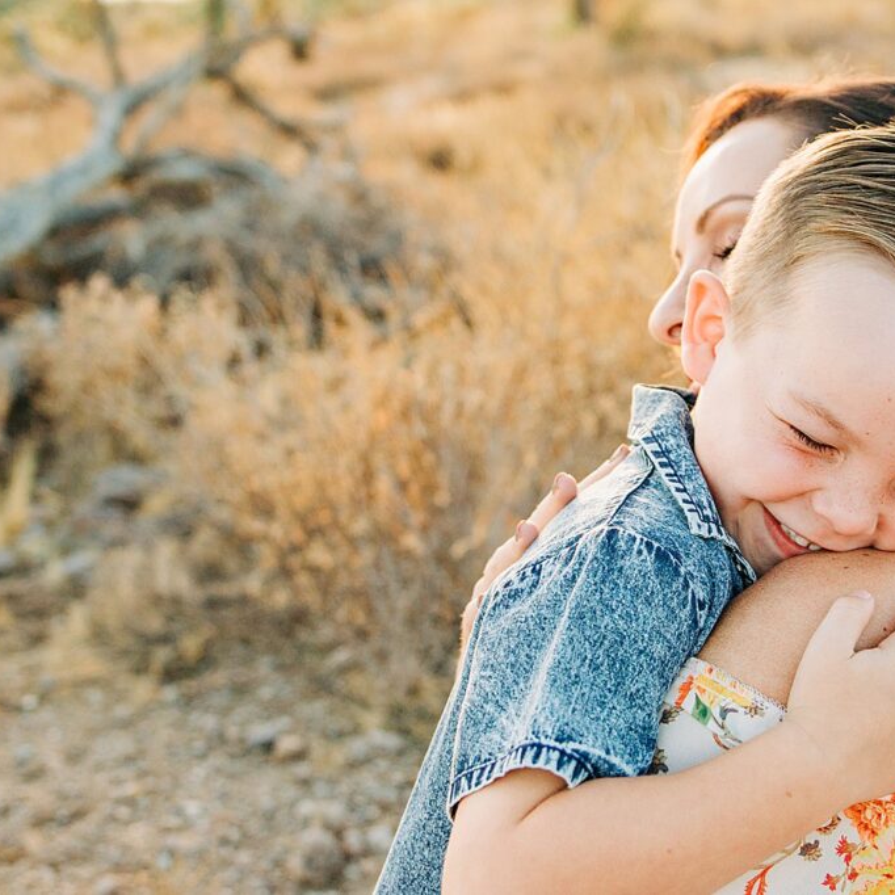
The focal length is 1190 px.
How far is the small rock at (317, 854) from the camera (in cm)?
303.3
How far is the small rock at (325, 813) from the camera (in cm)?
321.9
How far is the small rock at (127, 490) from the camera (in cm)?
501.6
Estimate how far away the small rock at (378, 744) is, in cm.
348.8
